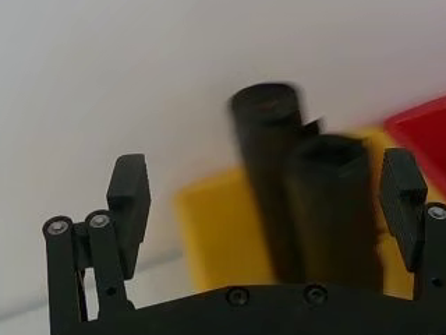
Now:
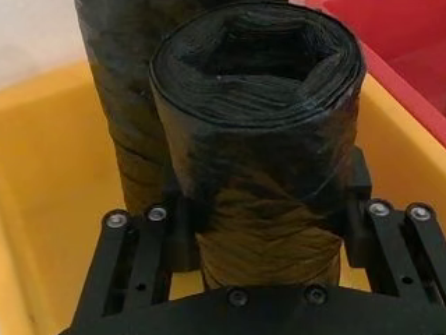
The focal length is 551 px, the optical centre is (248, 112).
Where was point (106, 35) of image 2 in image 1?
[248, 149]
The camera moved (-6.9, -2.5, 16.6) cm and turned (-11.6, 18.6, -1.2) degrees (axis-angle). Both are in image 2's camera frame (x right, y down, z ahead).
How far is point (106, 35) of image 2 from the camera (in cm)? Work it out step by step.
Same point in image 1: (248, 149)
Lens distortion: small
Corrected for the turn = (248, 149) rotated by (11.6, -18.6, 1.2) degrees = (62, 33)
Shift in x = 62 - 106 = -44 px
Pixels from centre = 62 - 248 = -186 px
Depth = (focal length × move right - pixels from centre × move ahead) / shift = (551 × (-6.9) - (-186) × 16.6) / (-44) = (-3801.9 - (-3087.6)) / (-44) = -714.3 / (-44) = 16.2 cm
